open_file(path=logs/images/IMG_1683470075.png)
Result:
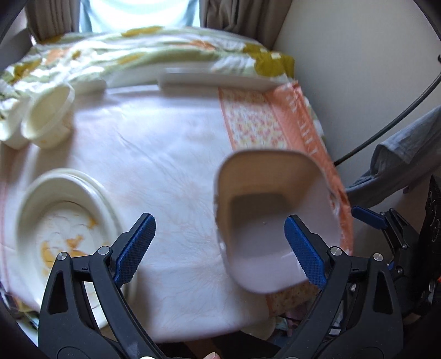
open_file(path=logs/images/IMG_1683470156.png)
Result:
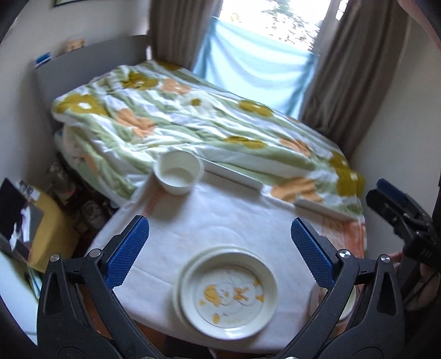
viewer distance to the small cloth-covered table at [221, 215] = 14 in
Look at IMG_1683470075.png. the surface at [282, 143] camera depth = 11 in
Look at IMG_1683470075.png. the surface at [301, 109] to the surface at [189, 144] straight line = 8 in
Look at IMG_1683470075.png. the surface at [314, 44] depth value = 26 in
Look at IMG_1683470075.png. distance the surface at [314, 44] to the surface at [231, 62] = 22 in
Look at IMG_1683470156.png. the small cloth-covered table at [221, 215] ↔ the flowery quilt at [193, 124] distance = 25 in
